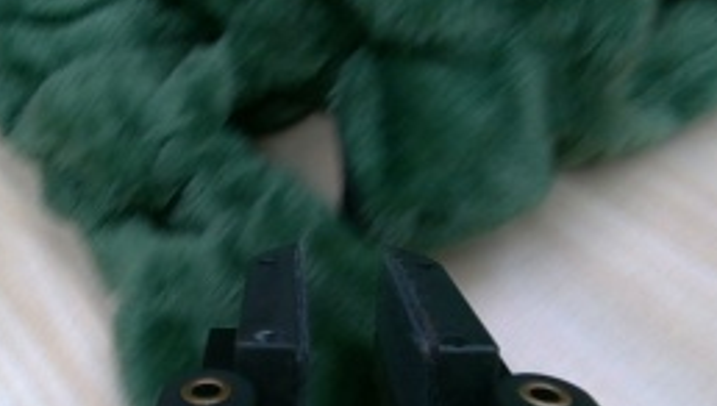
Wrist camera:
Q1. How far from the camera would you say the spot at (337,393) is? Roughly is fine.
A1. ~0.10 metres

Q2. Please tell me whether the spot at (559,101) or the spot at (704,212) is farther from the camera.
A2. The spot at (704,212)

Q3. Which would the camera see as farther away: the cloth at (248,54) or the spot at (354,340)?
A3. The cloth at (248,54)

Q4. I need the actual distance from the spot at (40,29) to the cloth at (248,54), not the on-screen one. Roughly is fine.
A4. ~0.06 metres

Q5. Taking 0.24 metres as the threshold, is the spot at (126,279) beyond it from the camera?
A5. No

